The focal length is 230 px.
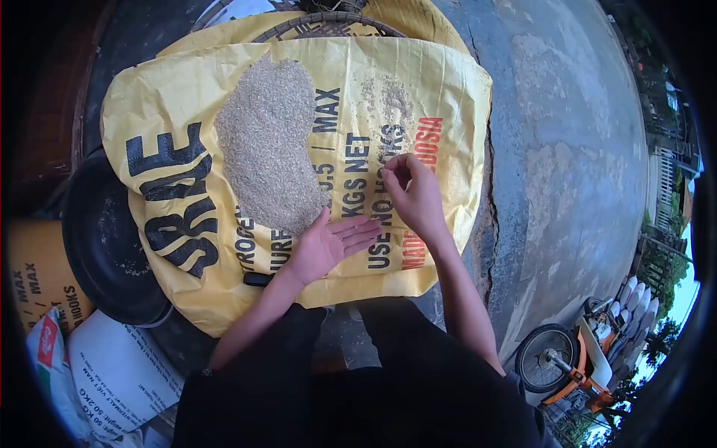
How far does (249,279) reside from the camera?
42.1 centimetres

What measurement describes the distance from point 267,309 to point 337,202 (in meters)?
0.23

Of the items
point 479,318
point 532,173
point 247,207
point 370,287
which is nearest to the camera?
point 479,318

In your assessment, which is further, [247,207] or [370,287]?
[370,287]

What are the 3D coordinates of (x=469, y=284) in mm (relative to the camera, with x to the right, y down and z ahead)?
(175, 88, 330)

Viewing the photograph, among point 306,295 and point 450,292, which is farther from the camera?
point 306,295

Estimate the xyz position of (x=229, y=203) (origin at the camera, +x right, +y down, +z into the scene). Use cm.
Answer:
(-23.7, -4.8, 36.5)

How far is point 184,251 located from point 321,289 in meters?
0.28

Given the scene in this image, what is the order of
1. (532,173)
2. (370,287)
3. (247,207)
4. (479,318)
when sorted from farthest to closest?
(532,173) → (370,287) → (247,207) → (479,318)

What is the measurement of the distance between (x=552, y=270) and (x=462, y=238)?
1.27m

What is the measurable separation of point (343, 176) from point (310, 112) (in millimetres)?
128

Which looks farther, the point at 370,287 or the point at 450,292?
the point at 370,287

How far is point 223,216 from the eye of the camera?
370 millimetres

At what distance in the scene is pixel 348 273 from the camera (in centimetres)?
44.7

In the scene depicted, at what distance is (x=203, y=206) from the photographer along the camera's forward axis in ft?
1.00

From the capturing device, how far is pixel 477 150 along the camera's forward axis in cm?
38.5

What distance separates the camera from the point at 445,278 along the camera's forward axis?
0.34 meters

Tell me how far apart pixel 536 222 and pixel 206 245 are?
4.381 ft

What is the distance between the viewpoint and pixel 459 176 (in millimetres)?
404

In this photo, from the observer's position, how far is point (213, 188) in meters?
0.33

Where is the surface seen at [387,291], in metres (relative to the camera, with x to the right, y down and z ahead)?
(0.056, 0.125, 0.448)

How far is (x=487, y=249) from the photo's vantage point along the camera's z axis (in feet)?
2.18

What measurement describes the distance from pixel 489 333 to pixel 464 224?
23.2cm
